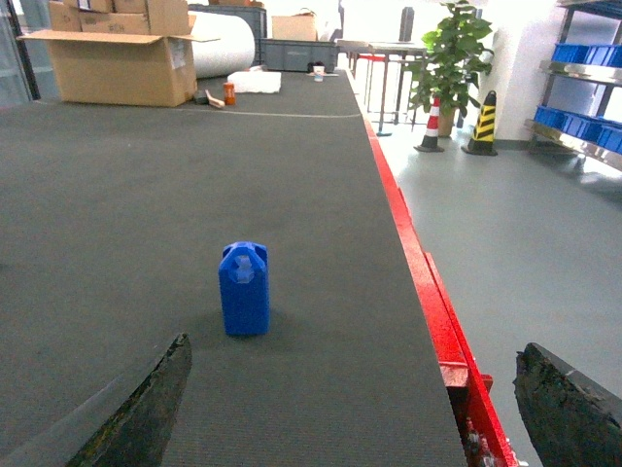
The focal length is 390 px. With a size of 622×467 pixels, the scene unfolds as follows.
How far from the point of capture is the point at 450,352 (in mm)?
399

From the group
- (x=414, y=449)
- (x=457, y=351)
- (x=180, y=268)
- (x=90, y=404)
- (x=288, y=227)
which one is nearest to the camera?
(x=90, y=404)

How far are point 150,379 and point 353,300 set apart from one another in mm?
392

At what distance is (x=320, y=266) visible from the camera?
0.530 metres

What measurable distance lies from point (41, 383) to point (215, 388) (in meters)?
0.157

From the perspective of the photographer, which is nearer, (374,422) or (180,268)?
(374,422)

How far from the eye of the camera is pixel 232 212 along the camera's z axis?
2.253ft

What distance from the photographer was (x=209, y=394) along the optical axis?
0.339 metres

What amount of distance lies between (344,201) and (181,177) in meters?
0.362

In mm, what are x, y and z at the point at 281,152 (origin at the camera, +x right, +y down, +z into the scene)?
(-95, -231, 1024)

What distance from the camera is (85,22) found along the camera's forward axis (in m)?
1.388

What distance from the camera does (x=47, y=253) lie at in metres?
0.544

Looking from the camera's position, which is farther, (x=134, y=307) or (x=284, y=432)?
(x=134, y=307)

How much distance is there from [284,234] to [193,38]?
1117 millimetres

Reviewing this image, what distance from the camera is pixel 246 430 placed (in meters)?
0.311

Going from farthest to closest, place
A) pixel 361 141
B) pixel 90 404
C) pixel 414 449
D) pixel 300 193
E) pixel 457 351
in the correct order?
pixel 361 141, pixel 300 193, pixel 457 351, pixel 414 449, pixel 90 404

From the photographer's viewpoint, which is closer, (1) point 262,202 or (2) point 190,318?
(2) point 190,318

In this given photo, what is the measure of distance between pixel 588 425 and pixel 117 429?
87 millimetres

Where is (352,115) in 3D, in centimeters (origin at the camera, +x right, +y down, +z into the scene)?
(13.2, -47.9, 149.1)

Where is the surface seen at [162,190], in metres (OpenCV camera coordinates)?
(-0.306, -0.100, 0.772)

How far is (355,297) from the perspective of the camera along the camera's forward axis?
46.8cm

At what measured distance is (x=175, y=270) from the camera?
20.11 inches

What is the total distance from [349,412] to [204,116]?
1268 millimetres
